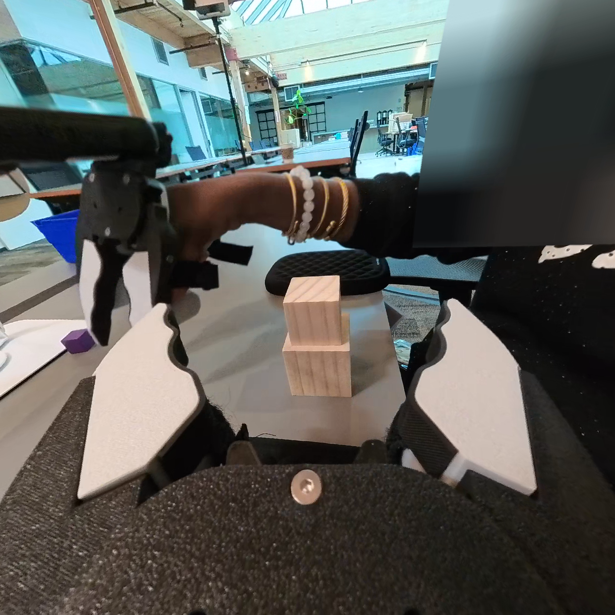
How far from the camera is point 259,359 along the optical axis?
0.262 m

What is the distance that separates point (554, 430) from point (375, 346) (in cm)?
19.7

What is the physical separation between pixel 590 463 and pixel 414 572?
4.8 centimetres

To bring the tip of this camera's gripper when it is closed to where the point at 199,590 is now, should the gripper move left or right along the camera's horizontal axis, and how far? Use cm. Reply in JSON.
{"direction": "left", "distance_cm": 1.6}

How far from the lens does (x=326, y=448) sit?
0.169m

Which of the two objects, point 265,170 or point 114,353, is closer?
point 114,353

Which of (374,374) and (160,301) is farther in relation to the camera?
(374,374)

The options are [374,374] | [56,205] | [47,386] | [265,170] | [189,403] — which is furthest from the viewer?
[56,205]

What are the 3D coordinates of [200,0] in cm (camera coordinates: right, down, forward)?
(-64.5, -185.8, 156.2)

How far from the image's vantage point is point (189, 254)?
0.221 m

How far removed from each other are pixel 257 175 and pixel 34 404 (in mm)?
300

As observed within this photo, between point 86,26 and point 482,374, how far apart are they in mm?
7218

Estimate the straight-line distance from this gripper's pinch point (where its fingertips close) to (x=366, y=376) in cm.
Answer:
12.1

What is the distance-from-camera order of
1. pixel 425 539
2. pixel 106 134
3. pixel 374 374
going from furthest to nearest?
pixel 374 374 → pixel 106 134 → pixel 425 539

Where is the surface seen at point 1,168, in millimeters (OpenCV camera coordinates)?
(-155, -71, 131)

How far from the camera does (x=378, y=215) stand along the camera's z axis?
0.293 m

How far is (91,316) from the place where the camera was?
8.57 inches

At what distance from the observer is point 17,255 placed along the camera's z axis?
3.488 m

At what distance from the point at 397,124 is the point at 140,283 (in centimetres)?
607.2

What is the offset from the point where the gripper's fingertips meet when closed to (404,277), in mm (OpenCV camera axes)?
(172, -44, 310)

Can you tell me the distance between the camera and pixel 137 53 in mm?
4967

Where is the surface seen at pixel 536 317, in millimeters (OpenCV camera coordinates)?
(186, 8, 209)

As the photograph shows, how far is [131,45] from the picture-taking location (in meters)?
4.876

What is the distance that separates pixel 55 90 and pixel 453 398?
6.416 meters

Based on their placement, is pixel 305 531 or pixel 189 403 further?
pixel 189 403

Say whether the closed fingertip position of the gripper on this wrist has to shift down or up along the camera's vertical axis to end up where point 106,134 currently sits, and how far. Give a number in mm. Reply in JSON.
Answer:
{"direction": "up", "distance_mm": 99}

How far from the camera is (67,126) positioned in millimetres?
143
